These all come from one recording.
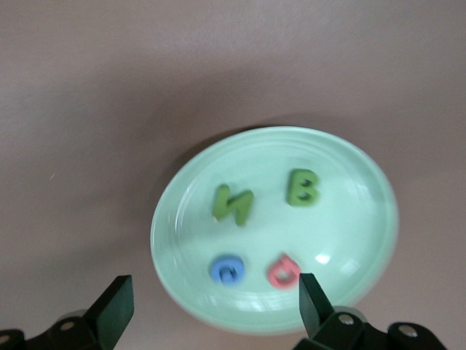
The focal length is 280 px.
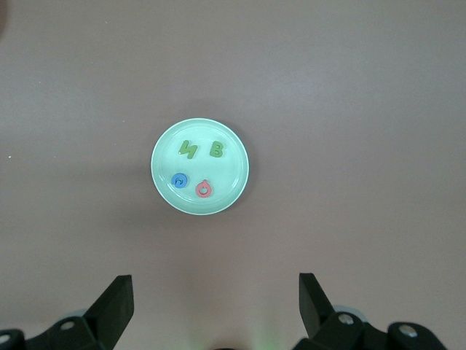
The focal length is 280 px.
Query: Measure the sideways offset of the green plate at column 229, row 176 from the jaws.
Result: 0.2 inches to the right.
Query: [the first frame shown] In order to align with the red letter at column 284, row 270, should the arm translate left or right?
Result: Right.
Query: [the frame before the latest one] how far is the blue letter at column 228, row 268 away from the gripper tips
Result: 3.9 inches.
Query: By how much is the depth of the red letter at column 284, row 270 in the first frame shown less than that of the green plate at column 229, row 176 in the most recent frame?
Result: 13.0 inches.
